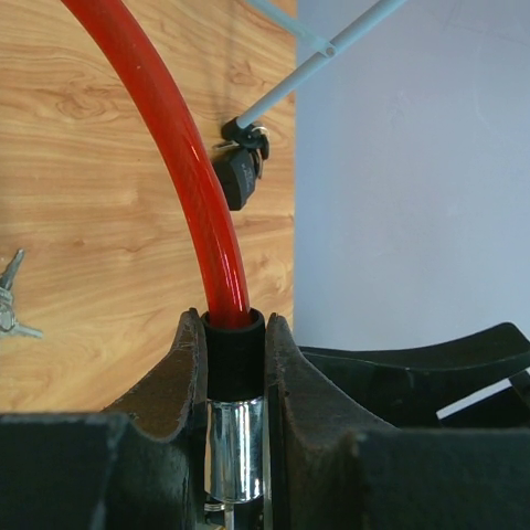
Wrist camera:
gap fingertips the chrome cylinder at (234, 419) (centimetres) ... 3.3
